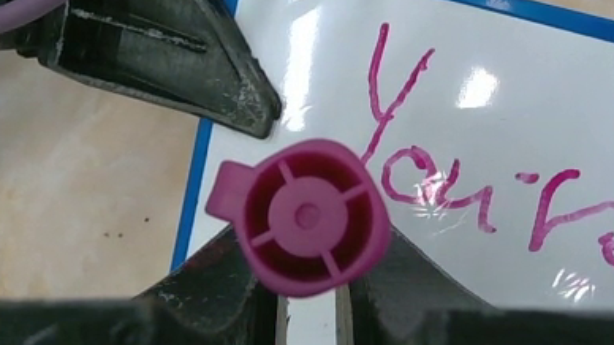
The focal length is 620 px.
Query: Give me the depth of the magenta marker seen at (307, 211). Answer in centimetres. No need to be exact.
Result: 7
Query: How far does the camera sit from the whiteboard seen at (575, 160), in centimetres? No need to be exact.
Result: 17
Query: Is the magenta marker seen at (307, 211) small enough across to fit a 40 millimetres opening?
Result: Yep.
